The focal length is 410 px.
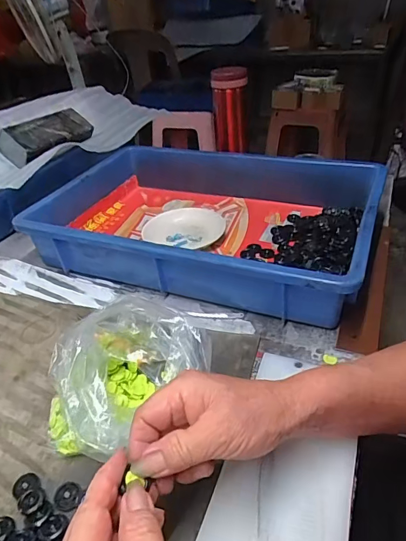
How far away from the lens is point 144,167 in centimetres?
69.7

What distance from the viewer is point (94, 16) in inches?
75.85

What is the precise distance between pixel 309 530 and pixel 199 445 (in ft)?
0.346

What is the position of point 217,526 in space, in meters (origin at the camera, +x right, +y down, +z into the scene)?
(0.010, 0.175, 0.279)

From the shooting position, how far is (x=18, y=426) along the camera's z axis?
366 mm

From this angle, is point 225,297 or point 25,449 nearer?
point 25,449

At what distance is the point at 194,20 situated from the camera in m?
1.683

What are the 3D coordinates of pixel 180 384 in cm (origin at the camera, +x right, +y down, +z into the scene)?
(-1.5, 7.3, 26.3)

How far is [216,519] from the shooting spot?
0.282 m

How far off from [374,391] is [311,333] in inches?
5.65

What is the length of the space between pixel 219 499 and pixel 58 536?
116mm

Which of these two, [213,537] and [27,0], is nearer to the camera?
[213,537]

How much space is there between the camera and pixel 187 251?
0.433 metres

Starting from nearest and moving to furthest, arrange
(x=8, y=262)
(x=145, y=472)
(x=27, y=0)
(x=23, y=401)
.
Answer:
1. (x=145, y=472)
2. (x=23, y=401)
3. (x=8, y=262)
4. (x=27, y=0)

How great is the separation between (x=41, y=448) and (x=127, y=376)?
0.093 meters

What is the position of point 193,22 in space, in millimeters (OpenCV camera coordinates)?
(-41, -1022, 1685)

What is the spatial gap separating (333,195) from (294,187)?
65 millimetres

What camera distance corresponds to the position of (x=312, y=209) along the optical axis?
0.610 meters

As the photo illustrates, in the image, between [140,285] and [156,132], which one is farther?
[156,132]

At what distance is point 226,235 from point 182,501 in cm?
35.5

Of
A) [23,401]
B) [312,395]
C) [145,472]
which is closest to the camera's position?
[145,472]

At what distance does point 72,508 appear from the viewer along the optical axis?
0.305 metres

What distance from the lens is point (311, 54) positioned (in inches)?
62.70
